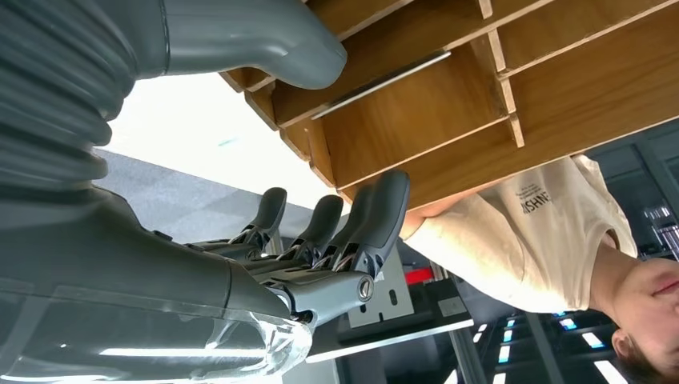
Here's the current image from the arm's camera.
- the depth at the tray at pixel (x=448, y=105)?
- Approximately 179mm.
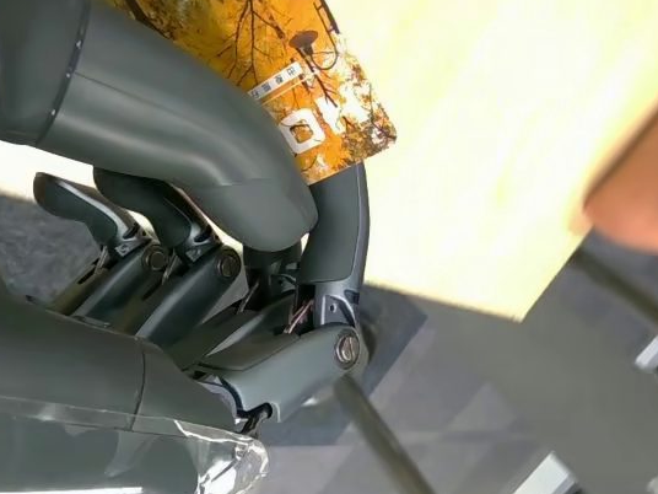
- the depth at the surface at (x=593, y=208)?
- Approximately 403mm.
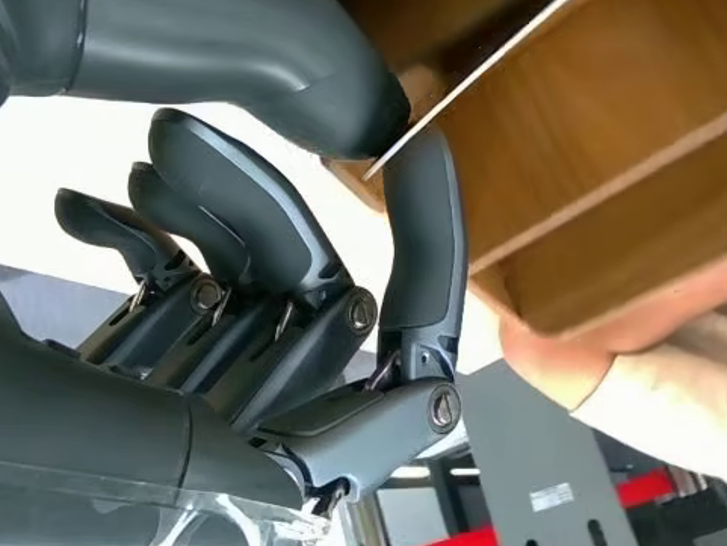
- the depth at the surface at (x=499, y=421)?
- Approximately 1073mm.
